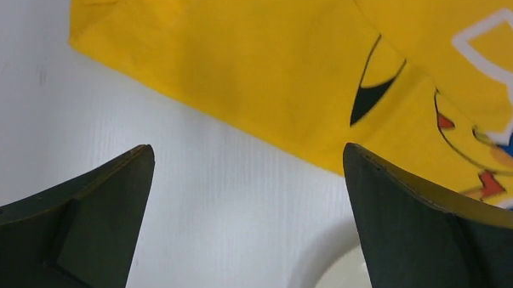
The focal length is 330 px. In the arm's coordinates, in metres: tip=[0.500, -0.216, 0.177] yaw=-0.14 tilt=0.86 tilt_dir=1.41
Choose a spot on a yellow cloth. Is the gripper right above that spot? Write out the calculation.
Yellow cloth: at (313, 26)
Spot straight below the gripper: (244, 128)
Gap right in the image ≈ 0.062 m
Gap up in the image ≈ 0.093 m
Image right, in the arm's axes = (cos(yaw), sin(yaw)) = (cos(-0.14), sin(-0.14)) = (0.990, -0.140)
Image up, in the arm's axes = (-sin(yaw), cos(yaw)) = (0.140, 0.990)
Move = gap right * image right + gap up * image up = 0.062 * (0.990, -0.140) + 0.093 * (0.140, 0.990) = (0.074, 0.083) m
New position = tip + move = (0.500, -0.216) + (0.074, 0.083) = (0.574, -0.133) m
Distance to move = sqrt(0.074^2 + 0.083^2) = 0.111 m
Lined up (within 0.02 m)? 0.111 >= 0.02, so no
